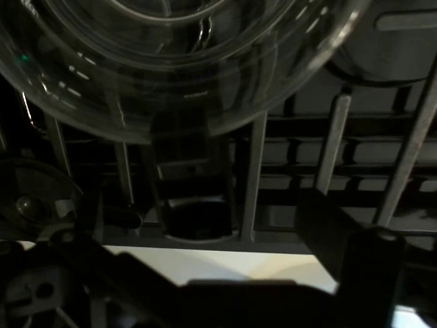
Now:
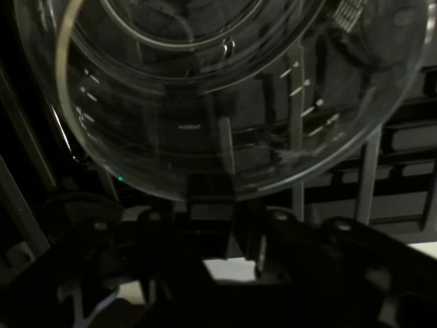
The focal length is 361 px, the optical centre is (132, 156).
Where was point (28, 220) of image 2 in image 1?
out of view
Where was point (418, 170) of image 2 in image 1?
[373, 186]
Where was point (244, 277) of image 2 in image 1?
[190, 271]
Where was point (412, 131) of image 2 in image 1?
[373, 145]
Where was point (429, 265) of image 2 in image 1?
on the gripper
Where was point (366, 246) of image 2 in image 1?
on the gripper
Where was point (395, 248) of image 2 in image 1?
on the gripper
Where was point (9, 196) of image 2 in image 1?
out of view
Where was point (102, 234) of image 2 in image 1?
on the gripper
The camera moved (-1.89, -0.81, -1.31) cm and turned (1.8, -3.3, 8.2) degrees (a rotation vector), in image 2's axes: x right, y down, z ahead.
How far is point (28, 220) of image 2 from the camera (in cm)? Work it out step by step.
Same point in image 1: out of view, so can't triangulate
Depth by eye: about 35.4 cm
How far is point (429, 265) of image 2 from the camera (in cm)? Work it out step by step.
Same point in image 1: it moves with the camera, so can't triangulate
Depth by eye: about 9.9 cm
